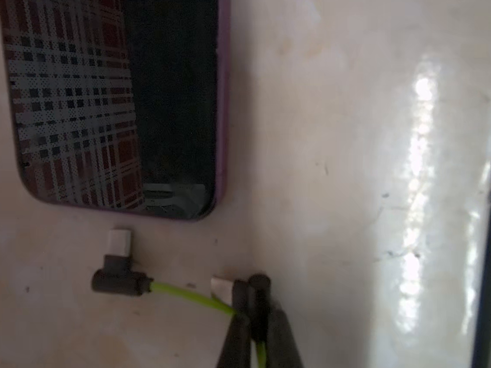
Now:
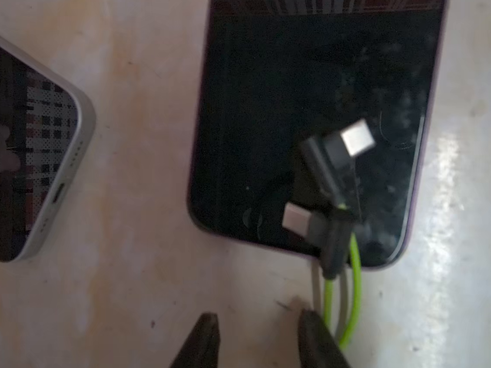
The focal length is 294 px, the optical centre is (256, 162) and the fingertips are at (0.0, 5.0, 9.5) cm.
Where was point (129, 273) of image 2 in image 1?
out of view
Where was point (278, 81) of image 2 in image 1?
[80, 39]
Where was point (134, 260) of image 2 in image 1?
out of view
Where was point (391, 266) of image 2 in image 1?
[216, 215]
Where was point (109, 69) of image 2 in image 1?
out of view
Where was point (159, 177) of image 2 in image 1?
out of view
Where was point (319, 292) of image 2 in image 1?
[163, 245]
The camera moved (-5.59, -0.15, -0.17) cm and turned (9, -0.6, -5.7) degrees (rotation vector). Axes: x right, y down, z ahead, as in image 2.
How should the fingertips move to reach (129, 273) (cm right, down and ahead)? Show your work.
Same point in image 1: out of view, so can't triangulate
Depth by eye ≈ 11.3 cm
Right of the camera ≈ -4.9 cm
Down from the camera ≈ 4.0 cm
Offset = (right, down, depth) - fingertips = (-4.9, 4.0, 11.3) - (0.0, 5.0, 9.5) = (-4.9, -1.0, 1.8) cm
Would the fingertips close on that exact spot? no
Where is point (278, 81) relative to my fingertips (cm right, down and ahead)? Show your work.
Same point in image 1: (80, 39)
Lens distortion: small
Corrected for the turn = (80, 39) rotated by (-9, 0.6, 5.7) degrees = (104, 75)
Disparity in x = 104 - 278 = -174 px
Pixels from centre = 104 - 256 = -152 px
Depth = (focal length * move right - pixels from centre * move ahead) / disparity = (294 * (-5.59) - (-152) * (-0.17)) / (-174) = (-1643.46 - 25.84) / (-174) = -1669.3 / (-174) = 9.6 cm
Right of the camera = (x - centre x) * depth / focal length = (278 - 256) * 9.6 / 294 = 0.7 cm
Down from the camera = (y - centre y) * depth / focal length = (81 - 162) * 9.6 / 294 = -2.6 cm
Offset = (right, down, depth) - fingertips = (0.7, -2.6, 9.6) - (0.0, 5.0, 9.5) = (0.7, -7.6, 0.1) cm
Would the fingertips close on that exact spot? no
